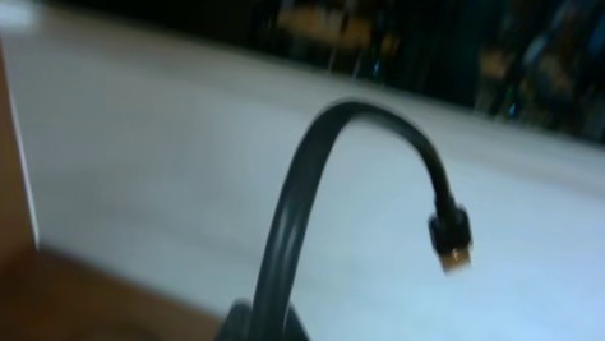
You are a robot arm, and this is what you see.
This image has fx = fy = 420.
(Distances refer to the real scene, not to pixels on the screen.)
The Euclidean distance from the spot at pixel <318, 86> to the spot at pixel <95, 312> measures 45.8 centimetres.
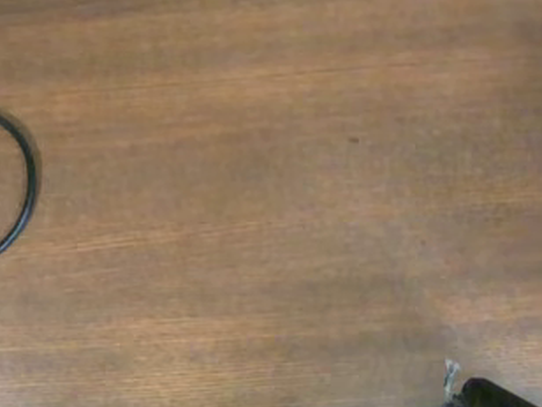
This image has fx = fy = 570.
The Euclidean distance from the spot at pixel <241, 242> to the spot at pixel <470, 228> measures 15.4 centimetres.
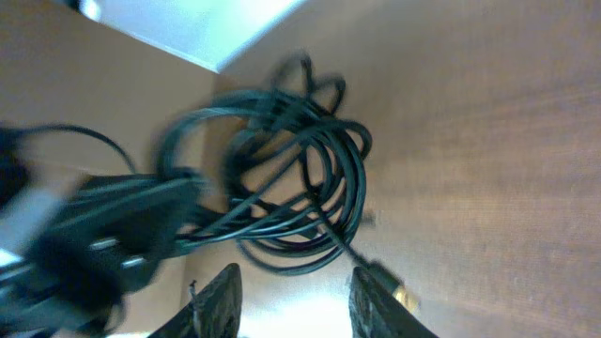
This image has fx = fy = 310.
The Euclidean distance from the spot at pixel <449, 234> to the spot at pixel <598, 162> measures 14.2 centimetres.
